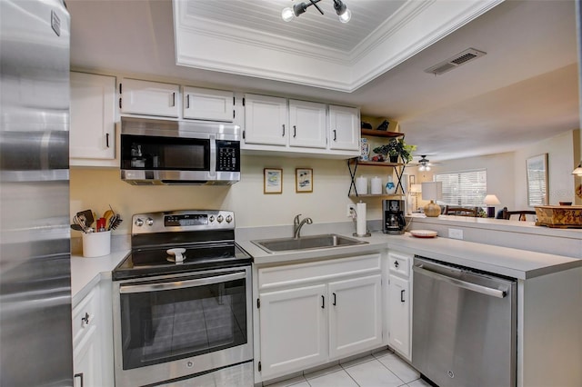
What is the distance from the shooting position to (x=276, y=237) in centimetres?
240

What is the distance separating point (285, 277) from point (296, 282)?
0.29 ft

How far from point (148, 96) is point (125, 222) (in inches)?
36.9

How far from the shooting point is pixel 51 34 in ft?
1.60

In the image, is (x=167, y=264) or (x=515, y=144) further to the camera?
(x=515, y=144)

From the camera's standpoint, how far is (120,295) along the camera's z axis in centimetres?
147

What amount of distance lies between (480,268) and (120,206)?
242 centimetres

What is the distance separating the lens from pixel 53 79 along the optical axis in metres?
0.49

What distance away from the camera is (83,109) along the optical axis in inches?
66.6

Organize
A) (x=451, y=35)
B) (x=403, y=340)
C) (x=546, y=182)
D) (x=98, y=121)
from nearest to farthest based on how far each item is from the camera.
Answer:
1. (x=451, y=35)
2. (x=98, y=121)
3. (x=403, y=340)
4. (x=546, y=182)

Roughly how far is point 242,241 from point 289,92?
129 centimetres

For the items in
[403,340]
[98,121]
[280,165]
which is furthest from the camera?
[280,165]

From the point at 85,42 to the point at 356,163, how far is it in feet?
7.07

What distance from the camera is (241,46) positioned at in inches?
72.9

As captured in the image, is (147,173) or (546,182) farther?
(546,182)

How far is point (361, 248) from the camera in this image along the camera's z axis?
206 centimetres

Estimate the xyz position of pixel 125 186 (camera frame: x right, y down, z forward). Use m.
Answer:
(-1.25, -0.05, 2.03)

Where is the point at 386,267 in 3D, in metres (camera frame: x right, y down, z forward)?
(0.77, 0.60, 2.17)

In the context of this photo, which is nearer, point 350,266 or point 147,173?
point 147,173

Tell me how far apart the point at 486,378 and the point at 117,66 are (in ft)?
9.26

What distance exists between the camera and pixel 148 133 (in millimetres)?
1729

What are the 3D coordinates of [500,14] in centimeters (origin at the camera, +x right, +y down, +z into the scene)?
(99, -85, 127)

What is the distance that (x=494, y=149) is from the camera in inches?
264
